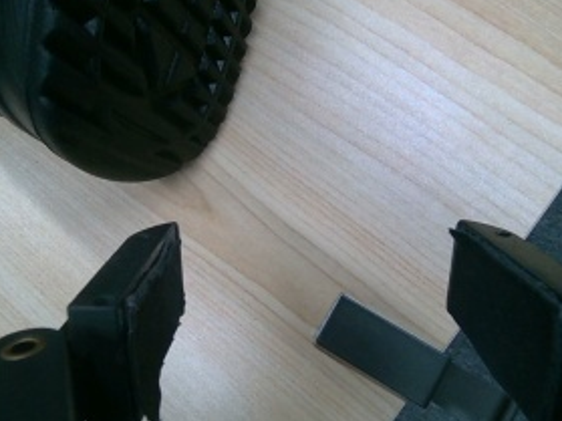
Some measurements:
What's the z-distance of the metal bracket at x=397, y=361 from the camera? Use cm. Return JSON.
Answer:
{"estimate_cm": 15.7}
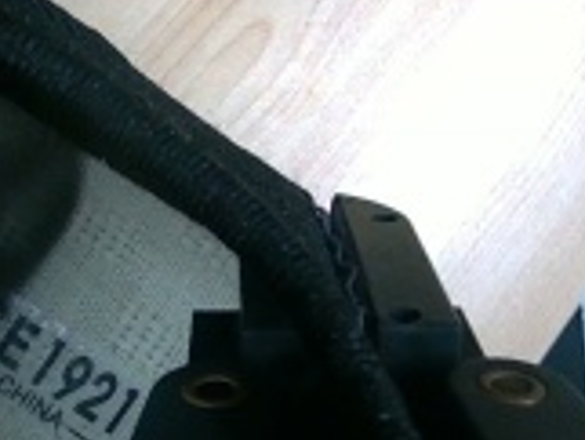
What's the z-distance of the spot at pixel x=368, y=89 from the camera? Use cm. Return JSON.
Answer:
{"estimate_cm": 23.1}
